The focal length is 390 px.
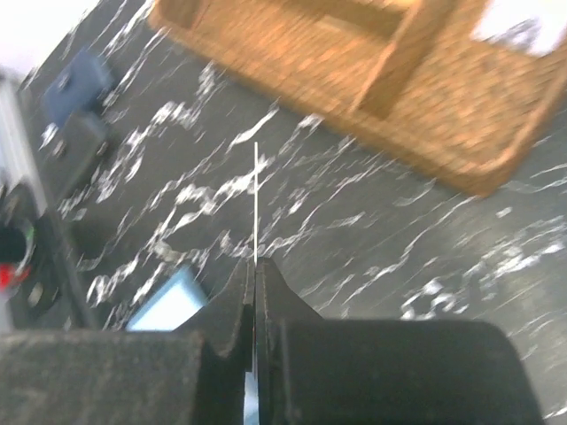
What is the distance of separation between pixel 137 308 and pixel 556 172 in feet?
1.315

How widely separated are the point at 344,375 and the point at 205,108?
412 millimetres

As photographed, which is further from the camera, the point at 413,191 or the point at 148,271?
the point at 148,271

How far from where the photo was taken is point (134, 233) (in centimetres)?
43.5

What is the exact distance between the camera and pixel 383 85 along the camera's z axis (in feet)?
0.941

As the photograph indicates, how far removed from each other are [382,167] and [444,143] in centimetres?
4.9

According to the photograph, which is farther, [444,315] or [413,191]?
[413,191]

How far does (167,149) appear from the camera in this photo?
0.430 metres

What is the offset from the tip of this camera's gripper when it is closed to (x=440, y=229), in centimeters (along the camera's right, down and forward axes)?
(12.9, -0.7, 14.7)

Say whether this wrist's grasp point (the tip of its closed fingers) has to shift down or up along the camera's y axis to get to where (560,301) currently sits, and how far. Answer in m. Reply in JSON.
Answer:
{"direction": "down", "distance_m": 0.038}

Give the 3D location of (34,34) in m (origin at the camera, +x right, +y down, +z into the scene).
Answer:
(-0.389, -0.278, 0.576)

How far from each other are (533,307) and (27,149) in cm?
64.8

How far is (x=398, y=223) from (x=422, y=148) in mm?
80

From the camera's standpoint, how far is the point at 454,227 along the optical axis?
0.959 ft

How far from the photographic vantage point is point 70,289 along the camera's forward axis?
471mm

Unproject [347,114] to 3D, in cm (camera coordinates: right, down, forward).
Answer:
(4.5, -6.9, 27.3)

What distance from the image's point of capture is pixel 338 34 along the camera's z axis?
13.96 inches

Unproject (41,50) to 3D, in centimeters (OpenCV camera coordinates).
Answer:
(-37.9, -25.4, 57.6)

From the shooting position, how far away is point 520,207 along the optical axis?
0.906 feet

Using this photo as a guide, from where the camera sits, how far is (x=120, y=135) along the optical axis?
468 millimetres

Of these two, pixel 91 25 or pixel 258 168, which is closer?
pixel 258 168

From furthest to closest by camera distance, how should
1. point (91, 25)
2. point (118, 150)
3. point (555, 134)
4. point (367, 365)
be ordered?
1. point (91, 25)
2. point (118, 150)
3. point (555, 134)
4. point (367, 365)

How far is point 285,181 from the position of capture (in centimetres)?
35.9

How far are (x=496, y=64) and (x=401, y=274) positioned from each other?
0.173m

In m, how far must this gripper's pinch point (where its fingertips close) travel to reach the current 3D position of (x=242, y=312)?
0.060

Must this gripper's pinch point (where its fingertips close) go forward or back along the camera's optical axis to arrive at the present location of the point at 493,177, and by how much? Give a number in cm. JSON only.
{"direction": "forward", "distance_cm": 9.8}

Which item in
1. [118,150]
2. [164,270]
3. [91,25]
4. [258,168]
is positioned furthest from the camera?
[91,25]
